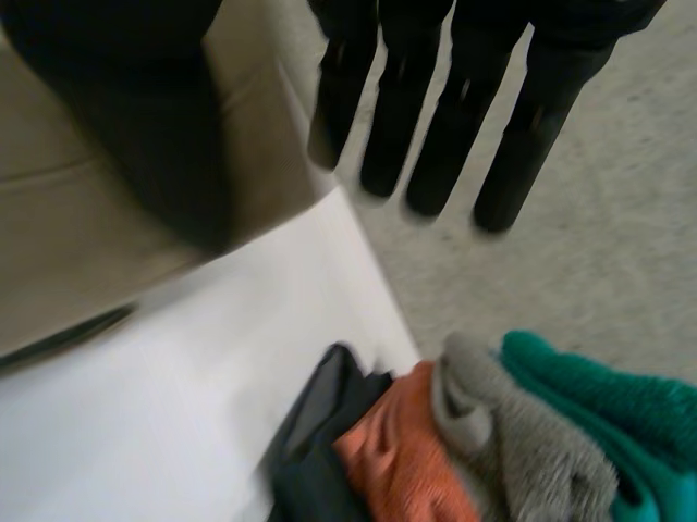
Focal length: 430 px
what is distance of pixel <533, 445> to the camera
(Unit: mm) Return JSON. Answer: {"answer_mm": 201}
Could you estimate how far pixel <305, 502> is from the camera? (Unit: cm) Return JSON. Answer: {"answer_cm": 20.8}
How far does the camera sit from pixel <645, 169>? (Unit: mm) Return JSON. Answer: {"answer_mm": 514}
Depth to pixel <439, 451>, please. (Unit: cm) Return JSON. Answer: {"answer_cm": 21.6}
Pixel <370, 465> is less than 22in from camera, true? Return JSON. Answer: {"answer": true}
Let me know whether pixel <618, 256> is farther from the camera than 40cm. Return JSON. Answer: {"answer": true}
